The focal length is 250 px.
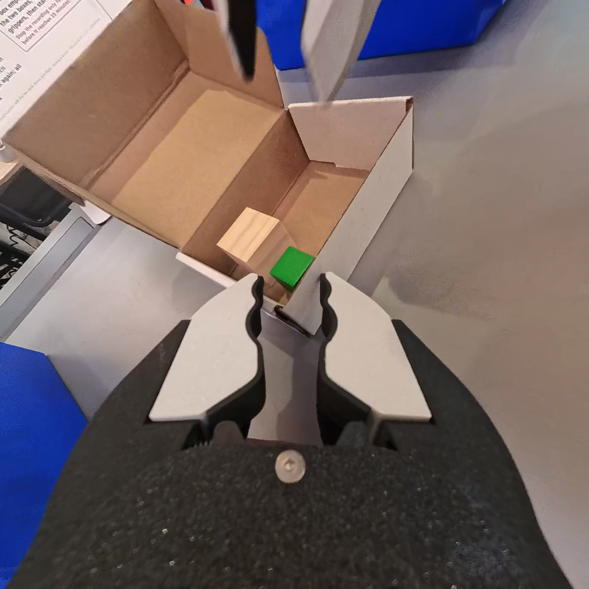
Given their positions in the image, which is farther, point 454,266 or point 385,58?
point 385,58

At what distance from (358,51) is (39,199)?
1.920 m

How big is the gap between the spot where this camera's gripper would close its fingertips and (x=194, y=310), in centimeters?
12.8

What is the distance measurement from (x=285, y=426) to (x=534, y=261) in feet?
0.561

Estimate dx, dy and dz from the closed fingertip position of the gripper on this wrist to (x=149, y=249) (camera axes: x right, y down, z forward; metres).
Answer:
(-0.180, -0.046, 0.166)

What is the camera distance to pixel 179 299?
0.805 feet

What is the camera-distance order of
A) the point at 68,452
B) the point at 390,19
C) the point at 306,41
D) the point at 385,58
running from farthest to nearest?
the point at 385,58 → the point at 390,19 → the point at 68,452 → the point at 306,41

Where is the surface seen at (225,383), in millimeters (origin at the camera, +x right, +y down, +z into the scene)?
(-19, 25, 69)

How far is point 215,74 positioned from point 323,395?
0.267 m

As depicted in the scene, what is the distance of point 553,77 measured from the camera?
0.178 meters

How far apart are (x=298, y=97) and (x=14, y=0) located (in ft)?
1.065

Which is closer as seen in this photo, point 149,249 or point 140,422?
point 140,422

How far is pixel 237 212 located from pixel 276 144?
66 millimetres

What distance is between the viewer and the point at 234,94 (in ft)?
0.692

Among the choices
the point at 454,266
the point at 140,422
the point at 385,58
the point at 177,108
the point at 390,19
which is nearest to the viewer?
the point at 140,422

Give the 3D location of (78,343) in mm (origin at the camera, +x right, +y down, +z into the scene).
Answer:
(-250, 57, 286)

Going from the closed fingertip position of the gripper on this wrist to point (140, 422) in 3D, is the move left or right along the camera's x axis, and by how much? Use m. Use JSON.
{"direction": "left", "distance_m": 0.036}

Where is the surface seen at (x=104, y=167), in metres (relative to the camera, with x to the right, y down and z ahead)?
(-0.154, -0.103, 0.200)

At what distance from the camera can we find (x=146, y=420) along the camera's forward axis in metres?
0.061

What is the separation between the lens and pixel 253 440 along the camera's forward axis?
0.159 m

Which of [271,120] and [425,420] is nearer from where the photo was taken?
[425,420]

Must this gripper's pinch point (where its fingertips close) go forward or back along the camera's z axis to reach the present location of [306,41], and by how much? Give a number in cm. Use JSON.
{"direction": "back", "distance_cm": 5.7}

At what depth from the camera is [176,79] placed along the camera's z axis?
21.2 cm

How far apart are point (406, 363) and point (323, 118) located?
0.639 ft

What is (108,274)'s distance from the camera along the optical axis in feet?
1.065

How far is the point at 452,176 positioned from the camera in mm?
178

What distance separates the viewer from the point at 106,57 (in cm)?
17.8
